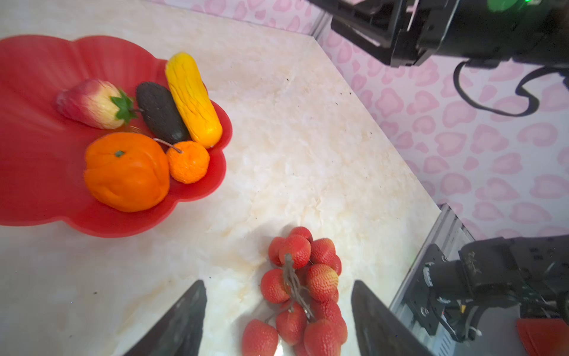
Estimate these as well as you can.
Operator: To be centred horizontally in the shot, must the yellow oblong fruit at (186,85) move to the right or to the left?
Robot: Right
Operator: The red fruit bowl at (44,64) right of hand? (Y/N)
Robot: N
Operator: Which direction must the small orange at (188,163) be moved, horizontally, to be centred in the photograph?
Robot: Right
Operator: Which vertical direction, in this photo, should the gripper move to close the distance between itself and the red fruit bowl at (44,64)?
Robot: Up
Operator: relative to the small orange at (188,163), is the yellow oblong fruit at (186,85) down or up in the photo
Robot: Up
